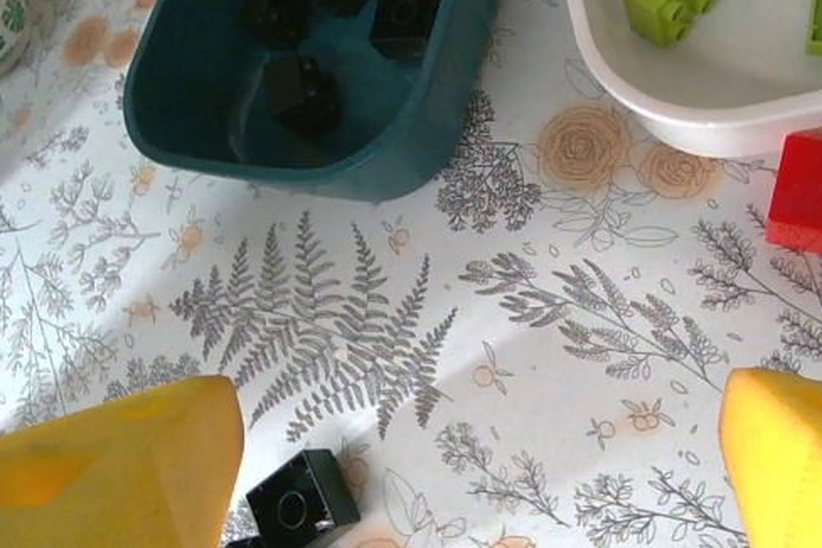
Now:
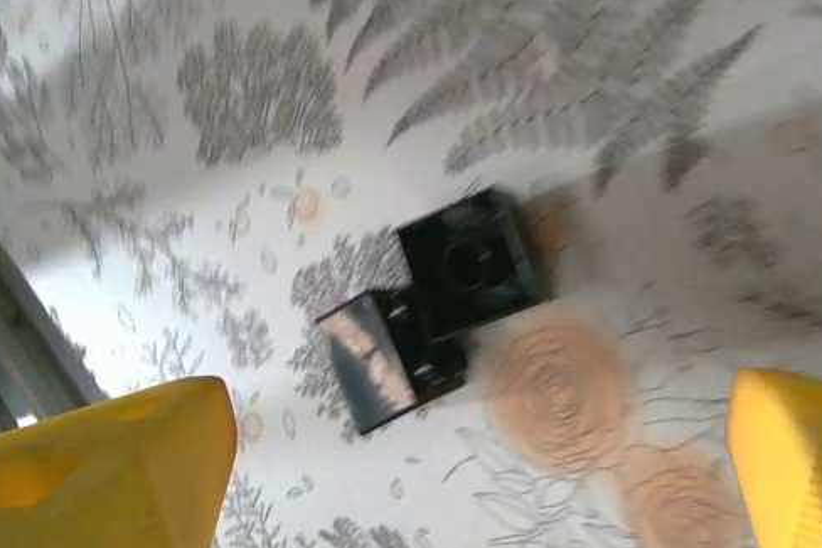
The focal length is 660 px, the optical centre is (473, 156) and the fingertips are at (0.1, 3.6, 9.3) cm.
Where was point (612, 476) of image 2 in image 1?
out of view
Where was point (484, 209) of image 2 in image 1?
[301, 466]
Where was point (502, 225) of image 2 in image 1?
[312, 476]
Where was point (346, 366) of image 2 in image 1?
out of view
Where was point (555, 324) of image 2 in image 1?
[365, 539]
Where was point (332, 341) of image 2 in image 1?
out of view
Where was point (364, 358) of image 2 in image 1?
out of view
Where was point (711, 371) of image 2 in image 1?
out of view
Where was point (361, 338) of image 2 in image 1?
out of view
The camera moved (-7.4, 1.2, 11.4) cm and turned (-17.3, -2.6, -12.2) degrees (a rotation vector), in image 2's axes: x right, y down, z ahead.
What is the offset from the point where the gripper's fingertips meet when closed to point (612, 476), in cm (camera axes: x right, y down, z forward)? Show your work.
Match in image 1: out of view, so can't triangulate
Depth by eye ≈ 16.8 cm
Right of the camera = (x − centre x) × depth ÷ focal length = (612 − 473) × 16.8 ÷ 660 = 3.5 cm
Down from the camera = (y − centre y) × depth ÷ focal length = (476 − 156) × 16.8 ÷ 660 = 8.1 cm
From the fingertips = (right, down, depth) − fingertips = (3.5, 8.1, 16.8) − (0.1, 3.6, 9.3) = (3.4, 4.5, 7.5) cm
Would closing now pinch that exact spot? no
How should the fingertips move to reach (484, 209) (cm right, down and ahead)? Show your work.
Match in image 1: (301, 466)
Lens distortion: small
Without the rotation = (301, 466) rotated by (17.3, 2.6, 12.2) degrees = (309, 211)
Shift in x = 309 − 484 = -175 px
Pixels from centre = 309 − 473 = -164 px
Depth = (focal length × move right − pixels from centre × move ahead) ÷ shift = (660 × (-7.4) − (-164) × 11.4) ÷ (-175) = (-4884 − (-1869.6)) ÷ (-175) = -3014.4 ÷ (-175) = 17.2 cm
Right of the camera = (x − centre x) × depth ÷ focal length = (484 − 473) × 17.2 ÷ 660 = 0.3 cm
Down from the camera = (y − centre y) × depth ÷ focal length = (209 − 156) × 17.2 ÷ 660 = 1.4 cm
From the fingertips = (right, down, depth) − fingertips = (0.3, 1.4, 17.2) − (0.1, 3.6, 9.3) = (0.2, -2.2, 7.9) cm
Would closing now pinch that exact spot? no
